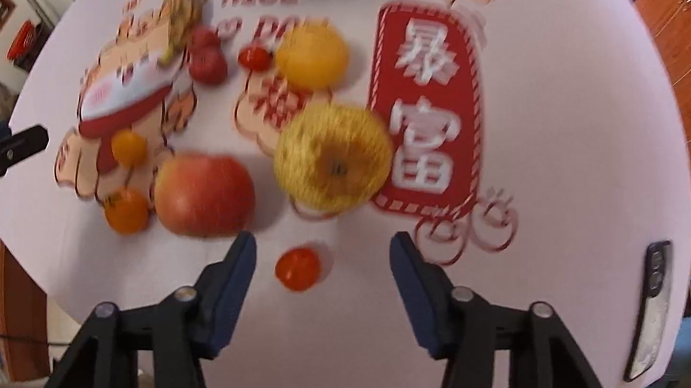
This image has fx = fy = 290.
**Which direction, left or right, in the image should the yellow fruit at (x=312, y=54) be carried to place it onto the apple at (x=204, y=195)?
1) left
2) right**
1

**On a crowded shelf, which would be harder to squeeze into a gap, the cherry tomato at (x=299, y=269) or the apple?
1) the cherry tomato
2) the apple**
2

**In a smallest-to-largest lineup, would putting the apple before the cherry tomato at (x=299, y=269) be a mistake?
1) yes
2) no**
1

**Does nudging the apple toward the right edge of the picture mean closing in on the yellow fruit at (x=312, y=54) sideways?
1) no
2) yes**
2

